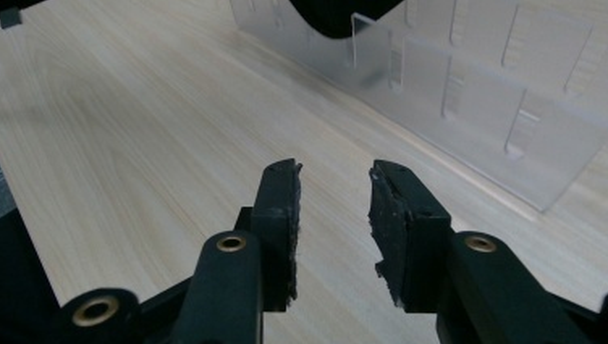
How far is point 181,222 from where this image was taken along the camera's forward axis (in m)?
0.21

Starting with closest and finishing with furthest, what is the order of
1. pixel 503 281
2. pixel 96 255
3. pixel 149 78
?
1. pixel 503 281
2. pixel 96 255
3. pixel 149 78

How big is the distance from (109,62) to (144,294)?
0.784ft

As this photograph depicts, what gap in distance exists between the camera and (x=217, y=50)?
31.7 cm

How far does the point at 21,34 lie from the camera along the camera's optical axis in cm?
37.3

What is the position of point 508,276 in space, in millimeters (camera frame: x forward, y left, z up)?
(62, -36, -19)

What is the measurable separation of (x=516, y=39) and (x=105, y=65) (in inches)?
13.05

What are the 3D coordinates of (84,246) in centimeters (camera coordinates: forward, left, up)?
(20.7, 13.0, -4.4)

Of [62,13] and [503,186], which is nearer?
[503,186]

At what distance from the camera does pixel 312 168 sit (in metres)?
0.23

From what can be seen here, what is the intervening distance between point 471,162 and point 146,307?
19.6 centimetres

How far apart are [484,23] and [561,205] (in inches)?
4.64

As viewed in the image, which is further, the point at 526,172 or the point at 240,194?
the point at 240,194

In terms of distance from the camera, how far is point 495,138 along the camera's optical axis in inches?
7.24

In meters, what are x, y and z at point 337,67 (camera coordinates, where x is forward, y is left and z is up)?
(0.256, -0.024, 0.077)

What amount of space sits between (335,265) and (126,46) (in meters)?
0.30

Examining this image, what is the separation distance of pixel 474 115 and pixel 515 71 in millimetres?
61

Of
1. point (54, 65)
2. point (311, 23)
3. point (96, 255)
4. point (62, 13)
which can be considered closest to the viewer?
point (96, 255)

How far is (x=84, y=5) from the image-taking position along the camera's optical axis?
401mm

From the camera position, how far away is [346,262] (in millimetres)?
186

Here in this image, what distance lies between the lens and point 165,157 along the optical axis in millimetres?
244

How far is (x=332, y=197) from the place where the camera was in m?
0.21

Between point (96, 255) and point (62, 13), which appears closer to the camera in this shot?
point (96, 255)
